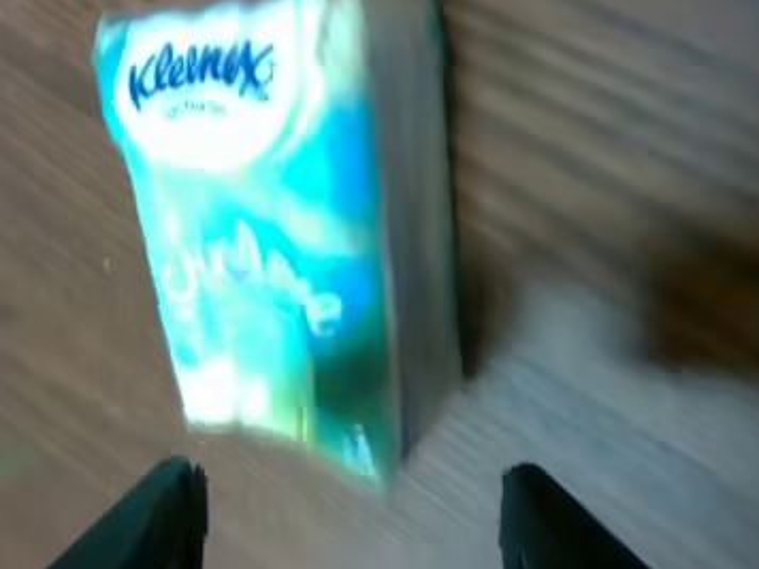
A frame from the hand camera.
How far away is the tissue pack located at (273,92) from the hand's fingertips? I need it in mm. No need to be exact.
56
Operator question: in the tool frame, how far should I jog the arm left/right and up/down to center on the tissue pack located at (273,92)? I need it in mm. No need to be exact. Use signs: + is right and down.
[-12, -52]
